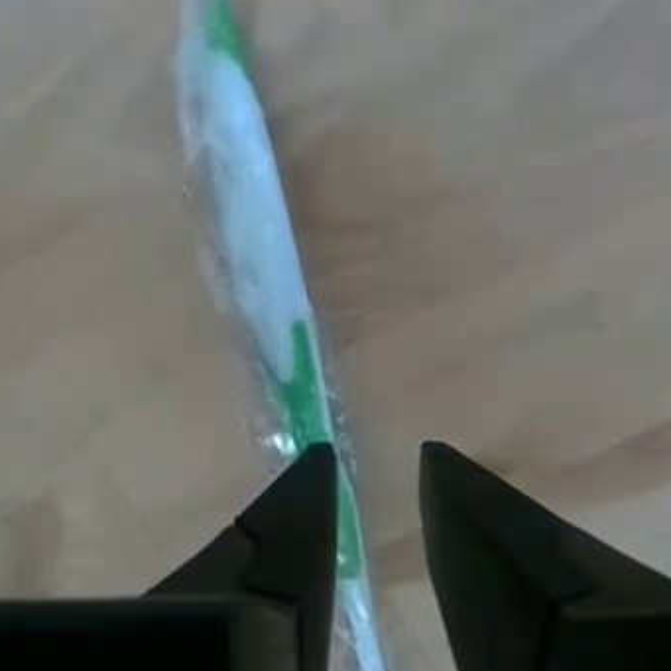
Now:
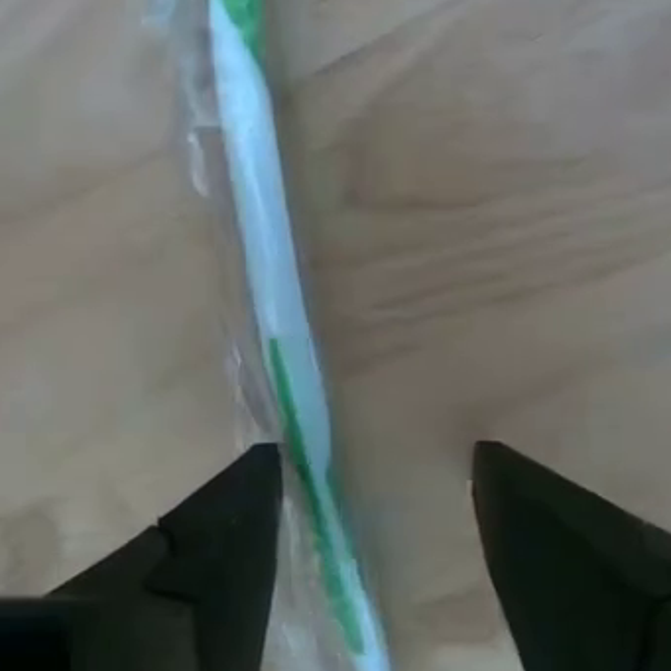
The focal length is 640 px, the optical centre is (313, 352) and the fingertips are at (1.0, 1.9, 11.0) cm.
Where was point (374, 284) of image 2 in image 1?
[326, 290]
